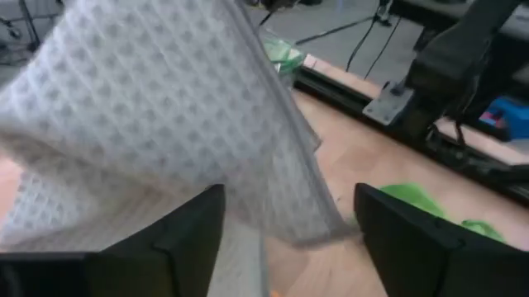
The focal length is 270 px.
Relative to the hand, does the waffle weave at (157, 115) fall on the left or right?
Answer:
Left
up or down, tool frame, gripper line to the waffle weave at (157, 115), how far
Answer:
Up 3.3 centimetres
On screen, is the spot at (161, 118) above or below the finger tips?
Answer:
Above
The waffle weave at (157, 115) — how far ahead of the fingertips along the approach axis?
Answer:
0.6 centimetres
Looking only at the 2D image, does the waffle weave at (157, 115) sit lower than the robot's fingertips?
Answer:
No
